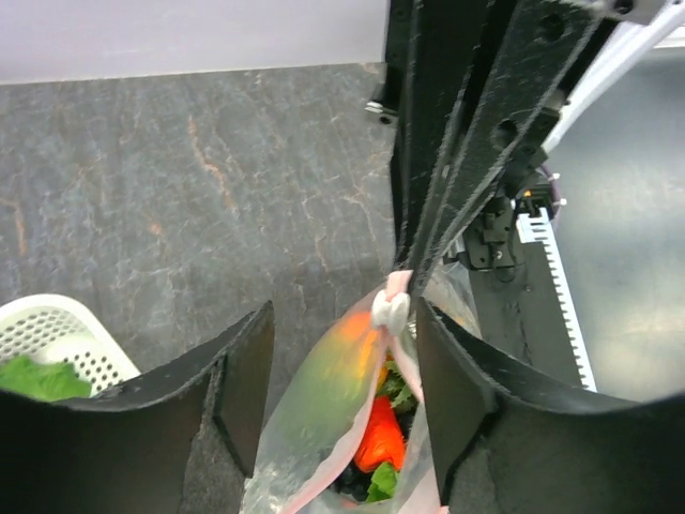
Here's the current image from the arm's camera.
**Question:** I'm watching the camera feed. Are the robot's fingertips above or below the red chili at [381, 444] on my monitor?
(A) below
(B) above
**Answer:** (B)

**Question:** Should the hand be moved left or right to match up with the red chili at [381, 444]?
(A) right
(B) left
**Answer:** (A)

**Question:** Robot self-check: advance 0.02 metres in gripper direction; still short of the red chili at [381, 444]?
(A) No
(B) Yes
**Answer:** (A)

